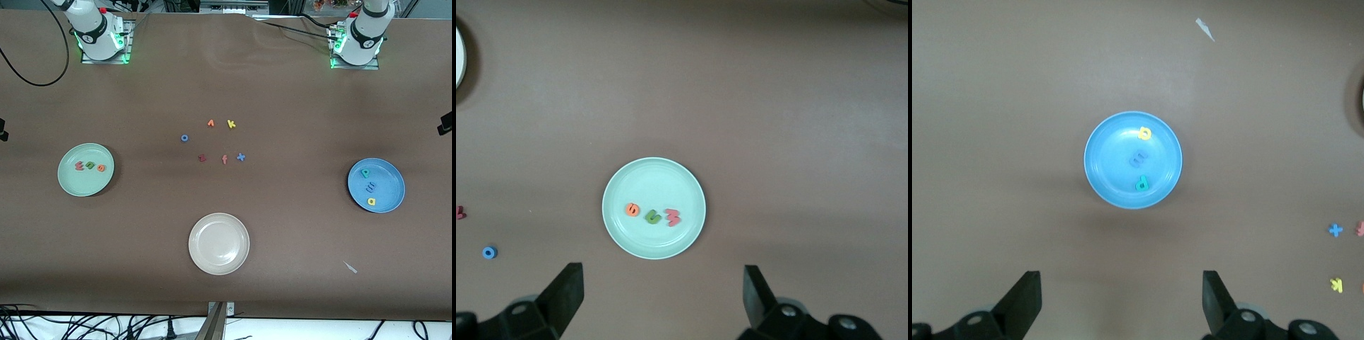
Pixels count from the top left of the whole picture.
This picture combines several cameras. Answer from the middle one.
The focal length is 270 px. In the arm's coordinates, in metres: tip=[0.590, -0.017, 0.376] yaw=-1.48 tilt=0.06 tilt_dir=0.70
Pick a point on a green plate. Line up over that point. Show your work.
Green plate: at (654, 180)
Going straight down, the gripper lands at: (683, 189)
Offset right in the image ≈ -0.056 m
Offset up in the image ≈ 0.018 m
Image right, in the arm's axes = (cos(yaw), sin(yaw)) = (cos(-1.48), sin(-1.48)) = (0.091, -0.996)
Image up, in the arm's axes = (-sin(yaw), cos(yaw)) = (0.996, 0.091)
Move = offset right * image right + offset up * image up = -0.056 * (0.091, -0.996) + 0.018 * (0.996, 0.091) = (0.013, 0.057) m
New position = tip + move = (0.590, -0.017) + (0.013, 0.057) = (0.603, 0.040) m
Distance to move = sqrt(0.013^2 + 0.057^2) = 0.058 m
Lined up already (within 0.02 m)? 0.058 >= 0.02, so no
